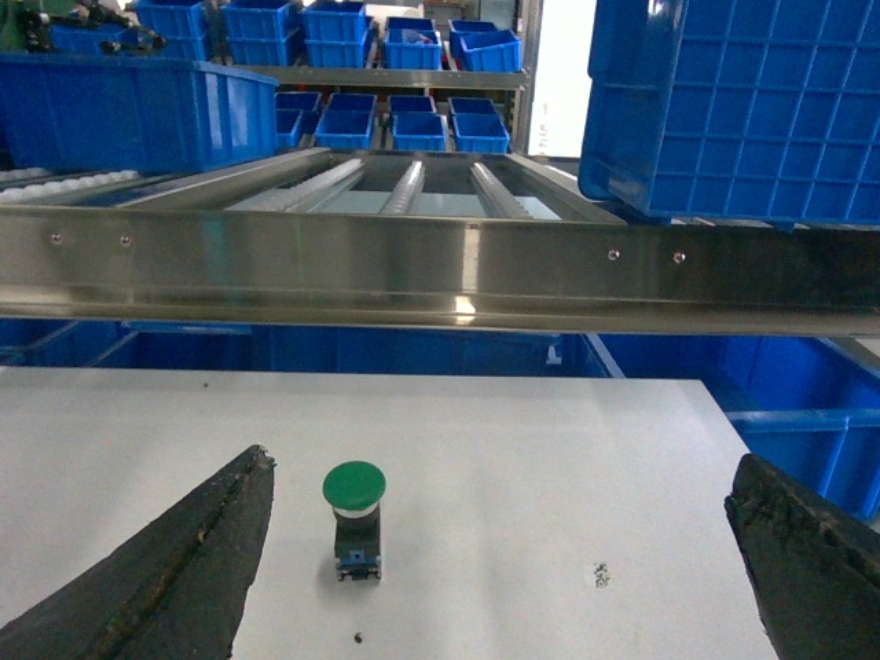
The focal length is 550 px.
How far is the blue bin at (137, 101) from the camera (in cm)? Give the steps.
True size ≈ 17.5 cm
Opposite edges: (136, 168), (139, 58)
Size in pixels = √((139 - 136)² + (168 - 58)²) = 110 px
Distance = focal length × true size / size in pixels = 550 × 17.5 / 110 = 87.5 cm
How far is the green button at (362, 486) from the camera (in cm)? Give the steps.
True size ≈ 3.7 cm
Opposite edges: (323, 486), (385, 486)
Size in pixels = 385 - 323 = 62 px
Distance = focal length × true size / size in pixels = 550 × 3.7 / 62 = 32.8 cm
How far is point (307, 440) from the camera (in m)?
0.47
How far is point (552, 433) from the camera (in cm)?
49.8
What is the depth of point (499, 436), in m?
0.49
